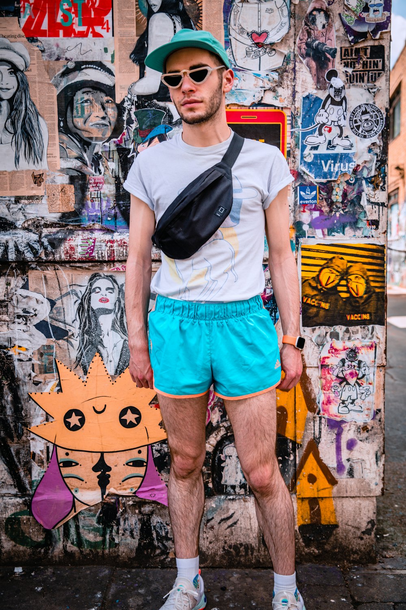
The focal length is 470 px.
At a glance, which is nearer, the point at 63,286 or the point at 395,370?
the point at 63,286

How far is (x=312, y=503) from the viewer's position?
244 cm

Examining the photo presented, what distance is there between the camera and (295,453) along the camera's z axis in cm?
245

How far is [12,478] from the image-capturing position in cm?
249

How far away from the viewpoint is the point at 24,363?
8.13 ft

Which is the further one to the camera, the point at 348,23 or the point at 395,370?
the point at 395,370

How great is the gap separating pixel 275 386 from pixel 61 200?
4.63 ft

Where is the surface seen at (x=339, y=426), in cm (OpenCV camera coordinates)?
(70, 63, 244)

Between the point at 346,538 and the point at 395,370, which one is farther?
the point at 395,370

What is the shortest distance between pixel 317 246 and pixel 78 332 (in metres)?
1.30

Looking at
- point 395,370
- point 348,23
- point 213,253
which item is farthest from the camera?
point 395,370

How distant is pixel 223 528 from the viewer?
2.45m

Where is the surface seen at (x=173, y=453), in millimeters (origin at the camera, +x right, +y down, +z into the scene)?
(-123, 620, 1980)

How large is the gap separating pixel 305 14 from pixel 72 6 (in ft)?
3.70

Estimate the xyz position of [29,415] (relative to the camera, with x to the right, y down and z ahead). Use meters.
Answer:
(-0.91, 0.58, 2.48)

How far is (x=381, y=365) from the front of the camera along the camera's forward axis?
95.4 inches

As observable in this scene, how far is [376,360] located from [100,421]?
1.45 metres

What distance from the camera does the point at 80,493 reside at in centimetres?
246

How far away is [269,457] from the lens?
186cm

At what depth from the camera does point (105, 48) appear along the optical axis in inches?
91.0

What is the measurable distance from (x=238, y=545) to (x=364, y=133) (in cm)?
217

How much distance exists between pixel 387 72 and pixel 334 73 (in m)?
0.25

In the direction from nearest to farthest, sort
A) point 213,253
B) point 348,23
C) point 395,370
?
1. point 213,253
2. point 348,23
3. point 395,370
